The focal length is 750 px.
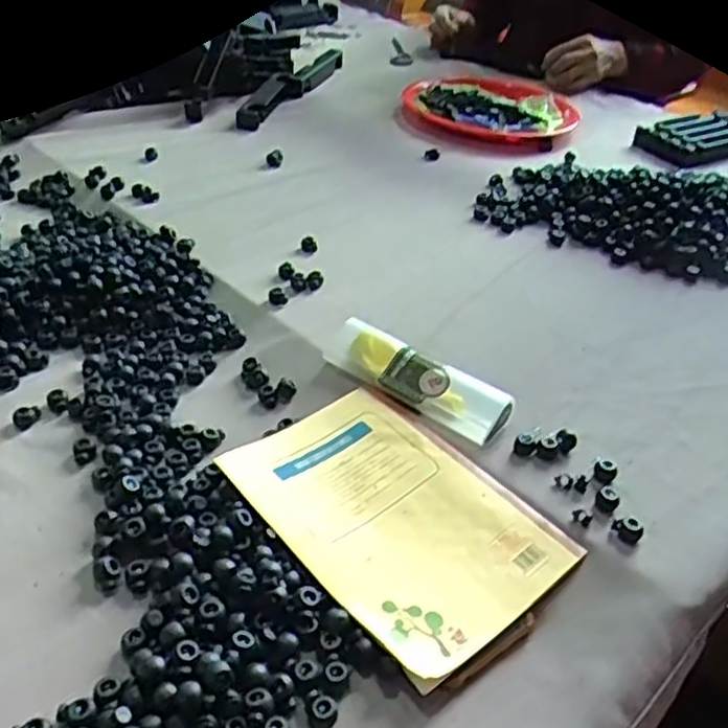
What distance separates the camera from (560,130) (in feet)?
3.649

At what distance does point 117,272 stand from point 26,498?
0.829 feet

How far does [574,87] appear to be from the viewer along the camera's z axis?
1.328 meters

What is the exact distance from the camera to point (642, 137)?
1.099 m

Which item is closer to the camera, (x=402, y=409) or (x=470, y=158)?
(x=402, y=409)

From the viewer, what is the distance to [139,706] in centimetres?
38.2

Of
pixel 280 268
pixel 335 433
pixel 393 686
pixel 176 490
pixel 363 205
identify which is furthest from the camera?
pixel 363 205

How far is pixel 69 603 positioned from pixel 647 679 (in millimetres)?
334

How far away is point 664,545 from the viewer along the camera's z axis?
1.562 feet

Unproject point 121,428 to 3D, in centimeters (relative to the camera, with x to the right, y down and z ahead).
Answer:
(-17.6, 4.7, 54.8)

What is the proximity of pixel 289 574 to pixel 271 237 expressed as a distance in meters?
0.430

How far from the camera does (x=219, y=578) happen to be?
441 millimetres

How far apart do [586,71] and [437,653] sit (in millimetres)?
1149

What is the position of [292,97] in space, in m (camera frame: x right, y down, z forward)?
(-0.111, -0.412, 1.165)

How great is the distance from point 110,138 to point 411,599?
78.3 cm

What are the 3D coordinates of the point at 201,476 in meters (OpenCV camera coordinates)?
(-0.112, 0.077, 0.519)

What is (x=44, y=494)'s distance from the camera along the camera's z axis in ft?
1.669

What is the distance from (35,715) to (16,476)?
18.8 centimetres

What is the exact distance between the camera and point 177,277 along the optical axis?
0.705 m

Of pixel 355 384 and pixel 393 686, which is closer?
pixel 393 686

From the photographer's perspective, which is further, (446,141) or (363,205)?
(446,141)

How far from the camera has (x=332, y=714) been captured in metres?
0.390

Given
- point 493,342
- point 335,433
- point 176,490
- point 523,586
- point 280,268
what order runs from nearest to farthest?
point 523,586
point 176,490
point 335,433
point 493,342
point 280,268
